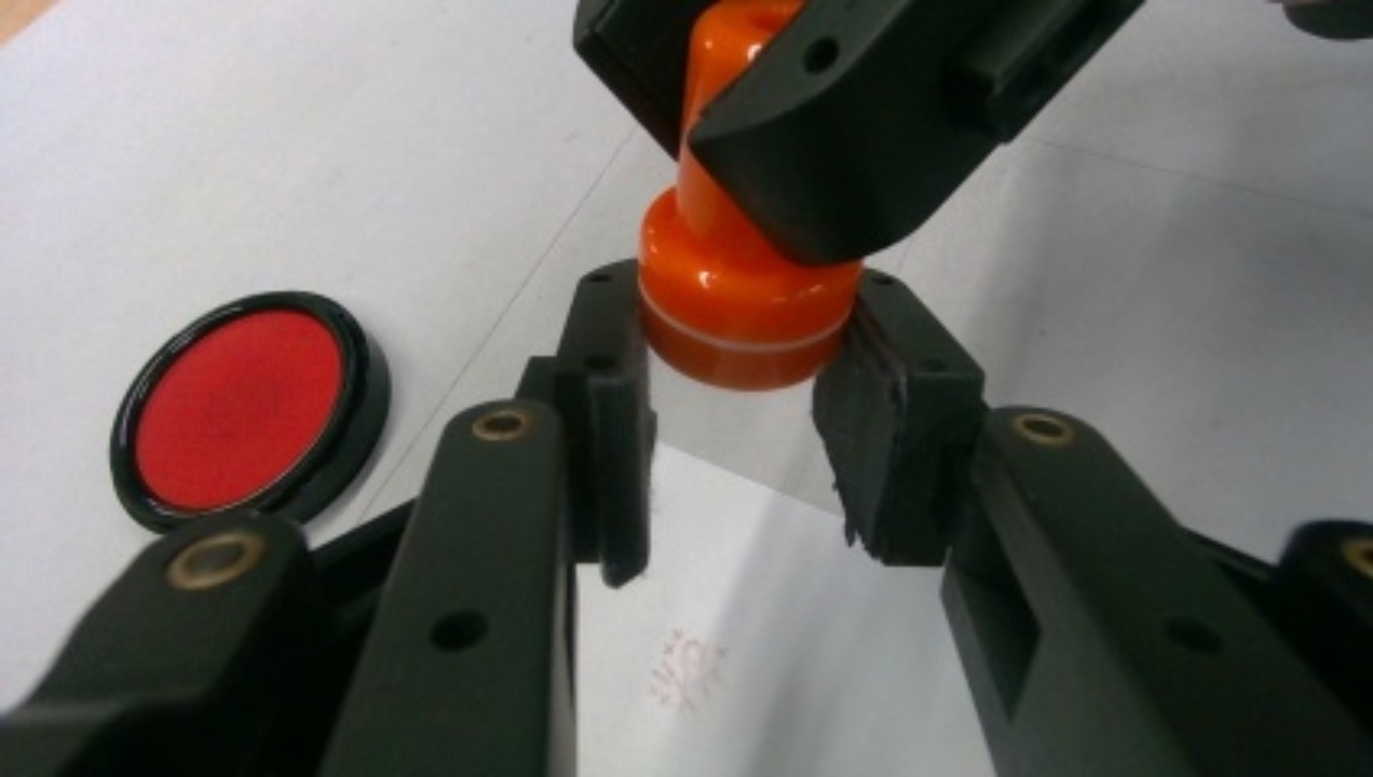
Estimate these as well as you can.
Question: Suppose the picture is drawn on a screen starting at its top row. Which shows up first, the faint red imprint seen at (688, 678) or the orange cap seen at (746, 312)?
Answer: the orange cap

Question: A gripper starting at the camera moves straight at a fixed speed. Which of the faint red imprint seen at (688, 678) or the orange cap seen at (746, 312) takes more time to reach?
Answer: the faint red imprint

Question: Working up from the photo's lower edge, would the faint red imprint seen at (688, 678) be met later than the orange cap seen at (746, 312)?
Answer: no

